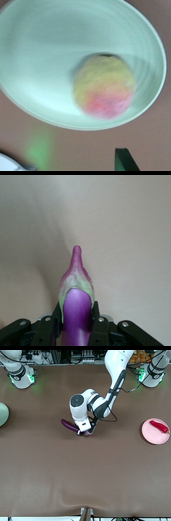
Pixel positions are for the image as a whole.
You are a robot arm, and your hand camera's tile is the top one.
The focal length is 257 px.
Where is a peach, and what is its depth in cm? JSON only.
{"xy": [105, 86], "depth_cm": 29.3}
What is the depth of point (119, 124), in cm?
37.3
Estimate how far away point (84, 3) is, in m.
0.297
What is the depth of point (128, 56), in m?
0.327
